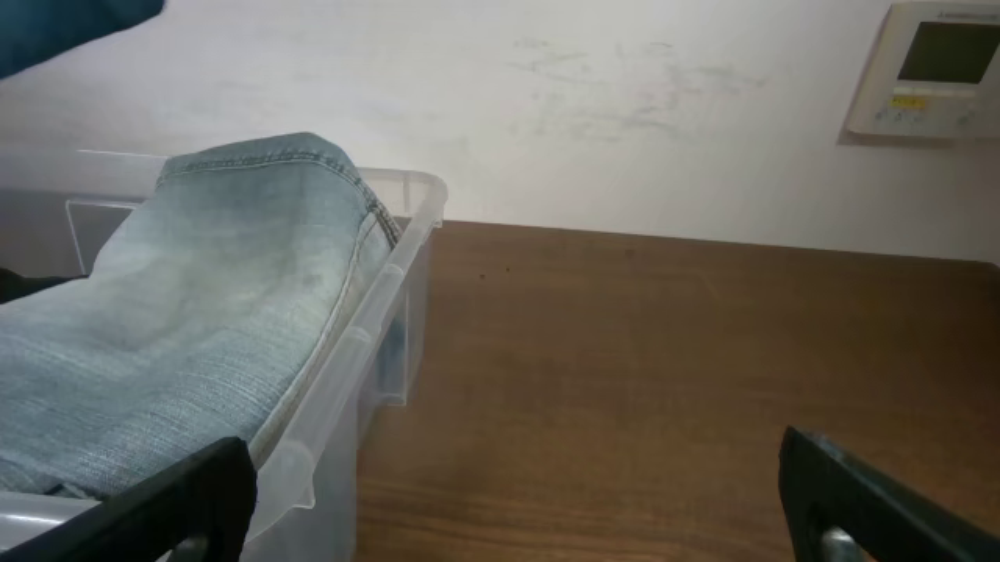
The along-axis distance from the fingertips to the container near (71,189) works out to 293 mm.
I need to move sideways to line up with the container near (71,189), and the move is 317 mm left.
